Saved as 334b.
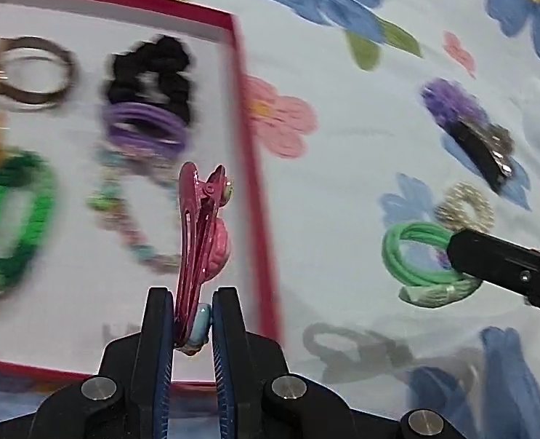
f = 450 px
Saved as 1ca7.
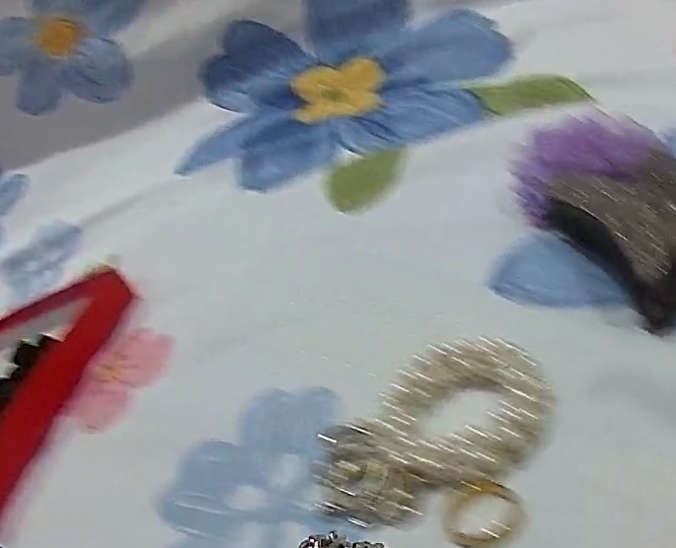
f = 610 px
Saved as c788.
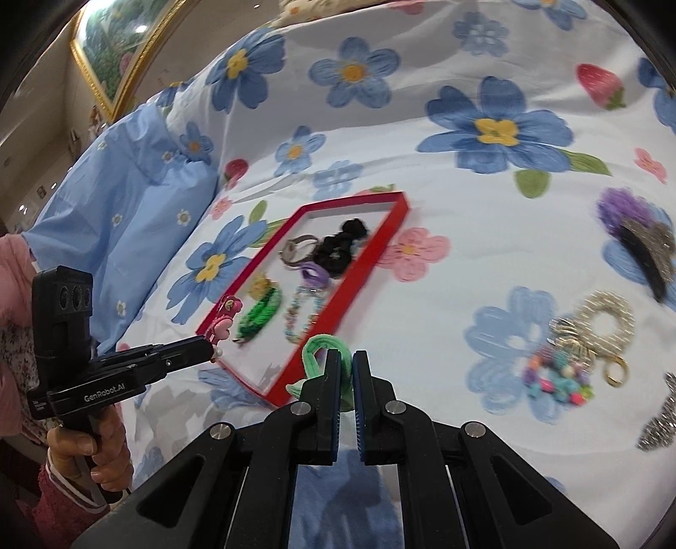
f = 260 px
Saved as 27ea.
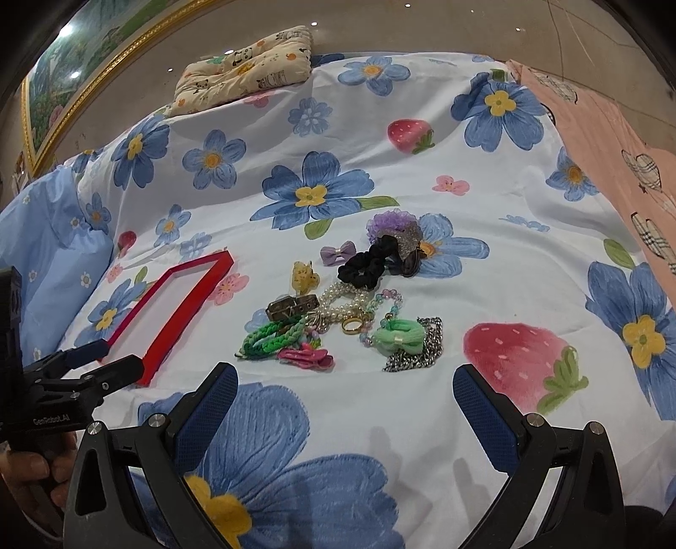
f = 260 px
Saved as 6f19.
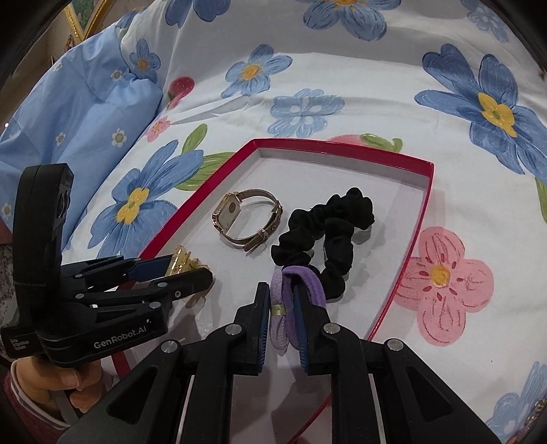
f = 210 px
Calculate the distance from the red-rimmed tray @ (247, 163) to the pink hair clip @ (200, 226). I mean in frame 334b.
131 millimeters
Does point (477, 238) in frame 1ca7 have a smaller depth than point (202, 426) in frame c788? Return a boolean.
False
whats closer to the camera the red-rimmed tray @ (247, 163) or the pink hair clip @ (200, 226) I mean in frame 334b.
The pink hair clip
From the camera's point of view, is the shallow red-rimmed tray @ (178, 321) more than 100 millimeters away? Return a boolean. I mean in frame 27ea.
True
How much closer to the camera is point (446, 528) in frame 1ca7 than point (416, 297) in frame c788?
61 millimeters
